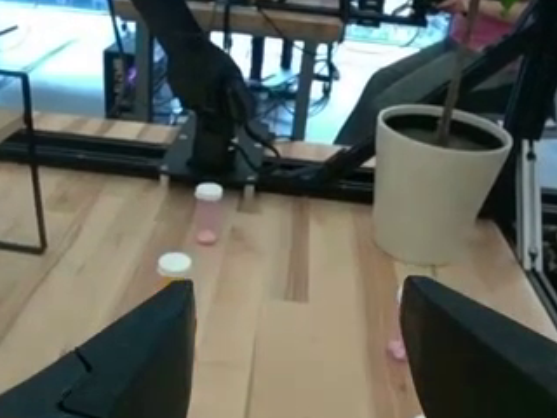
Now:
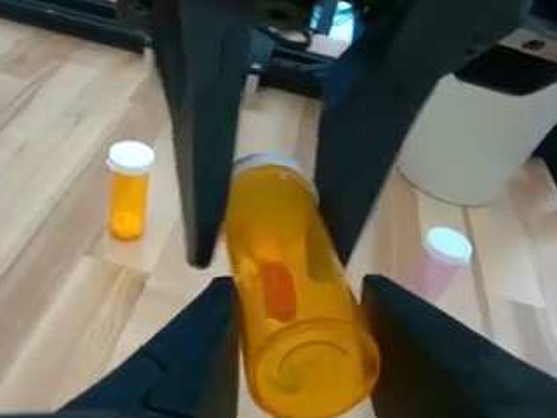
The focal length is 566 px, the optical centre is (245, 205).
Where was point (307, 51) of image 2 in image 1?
[287, 159]
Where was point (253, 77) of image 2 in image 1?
[249, 186]
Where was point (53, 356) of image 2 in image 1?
hidden
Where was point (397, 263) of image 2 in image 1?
[384, 317]
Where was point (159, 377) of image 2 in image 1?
on the gripper
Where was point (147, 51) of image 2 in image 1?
[162, 177]
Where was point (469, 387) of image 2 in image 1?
on the gripper
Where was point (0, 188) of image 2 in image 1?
[74, 300]
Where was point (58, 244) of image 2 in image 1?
hidden
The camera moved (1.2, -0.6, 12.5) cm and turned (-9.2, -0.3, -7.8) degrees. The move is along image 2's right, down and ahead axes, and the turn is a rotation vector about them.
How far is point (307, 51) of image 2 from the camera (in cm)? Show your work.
In image 1: (287, 159)
Lens distortion: small
With the camera's turn undone = (287, 159) rotated by (9.2, 0.3, 7.8) degrees = (303, 72)
Parallax in y = 72 - 51 = 21 px
Pixels from centre = 72 - 205 = -133 px
Depth = (focal length × move down - pixels from centre × move ahead) / parallax = (566 × (-0.6) - (-133) × 12.5) / 21 = (-339.6 - (-1662.5)) / 21 = 1322.9 / 21 = 63.0 cm
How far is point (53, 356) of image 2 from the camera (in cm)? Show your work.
In image 1: hidden, so can't triangulate
Depth ≈ 28.9 cm
